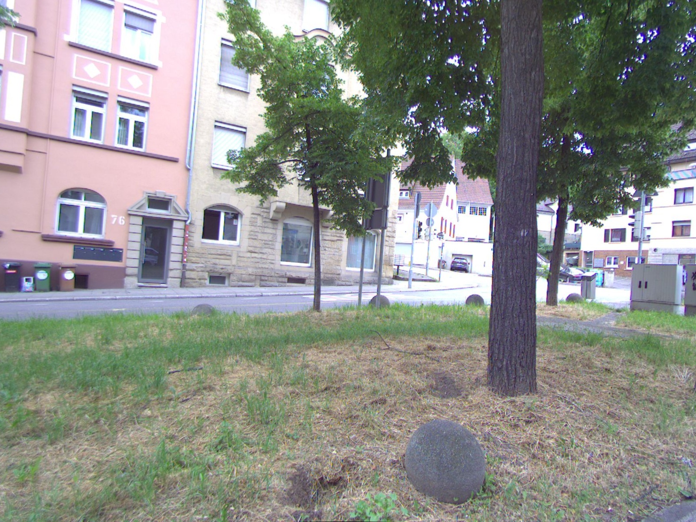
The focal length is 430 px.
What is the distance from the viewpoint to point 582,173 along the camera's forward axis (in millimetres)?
11261

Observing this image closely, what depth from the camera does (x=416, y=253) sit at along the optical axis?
47.3m

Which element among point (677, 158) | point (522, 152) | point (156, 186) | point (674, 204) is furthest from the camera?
point (677, 158)

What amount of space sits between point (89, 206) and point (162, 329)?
15.8 metres

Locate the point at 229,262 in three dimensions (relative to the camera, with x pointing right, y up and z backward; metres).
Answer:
(-4.91, -0.07, -17.68)

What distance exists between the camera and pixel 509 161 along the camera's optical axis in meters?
3.97

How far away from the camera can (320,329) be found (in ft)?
20.3

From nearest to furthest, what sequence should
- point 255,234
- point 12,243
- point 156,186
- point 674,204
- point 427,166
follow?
1. point 427,166
2. point 12,243
3. point 156,186
4. point 255,234
5. point 674,204

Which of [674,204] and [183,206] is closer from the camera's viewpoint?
[183,206]

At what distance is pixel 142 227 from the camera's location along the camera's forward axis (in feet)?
53.5

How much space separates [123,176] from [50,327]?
1107 cm

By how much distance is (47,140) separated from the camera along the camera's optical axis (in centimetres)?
1454

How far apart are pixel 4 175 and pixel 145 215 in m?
4.34

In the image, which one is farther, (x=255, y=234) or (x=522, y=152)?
(x=255, y=234)

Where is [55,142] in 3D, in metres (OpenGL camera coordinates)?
(-10.00, 3.91, -14.65)

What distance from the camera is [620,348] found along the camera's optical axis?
5803 mm

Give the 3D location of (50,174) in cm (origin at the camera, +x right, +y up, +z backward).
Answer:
(-1013, 282, -1460)

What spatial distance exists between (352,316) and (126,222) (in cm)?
1208

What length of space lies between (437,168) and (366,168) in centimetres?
198

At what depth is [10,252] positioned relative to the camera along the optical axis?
14.1 m

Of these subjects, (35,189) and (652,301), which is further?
(35,189)

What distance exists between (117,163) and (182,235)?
3328 mm

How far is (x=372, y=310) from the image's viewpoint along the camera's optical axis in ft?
27.9
